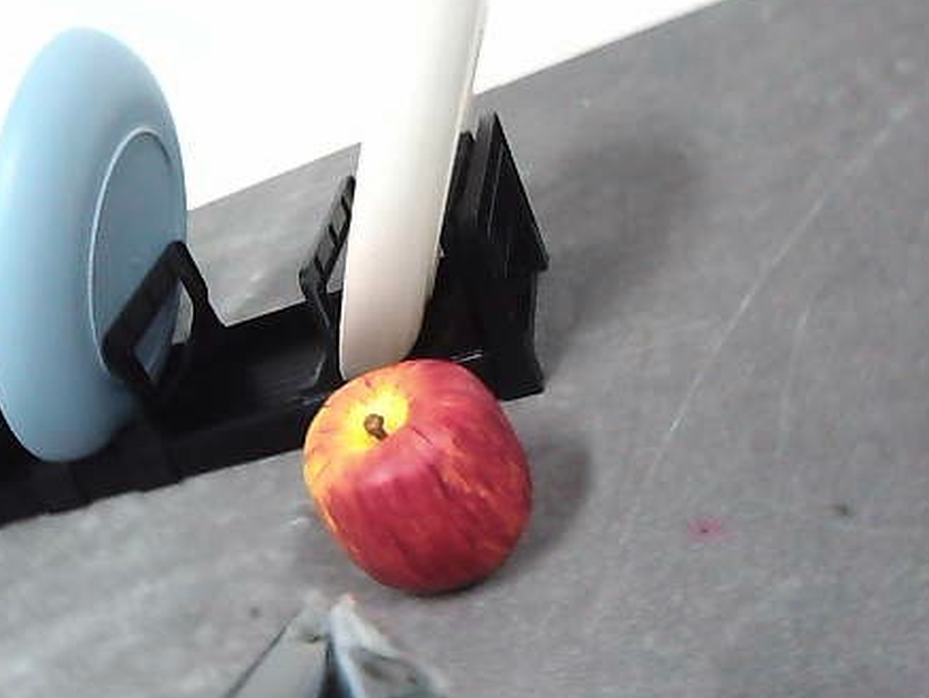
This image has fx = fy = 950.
> Checking: how far is the blue plate near (85, 194) from my camera right now? Answer in a sentence.
Seen from the camera, the blue plate near (85, 194) lies at a depth of 38.6 centimetres.
> please estimate depth for the apple near (414, 459)
Answer in a sentence.
By my estimate, the apple near (414, 459) is 28.3 centimetres from the camera.
> Tell me if the apple near (414, 459) would slide into a 10 centimetres opening without touching the sides.
Yes.
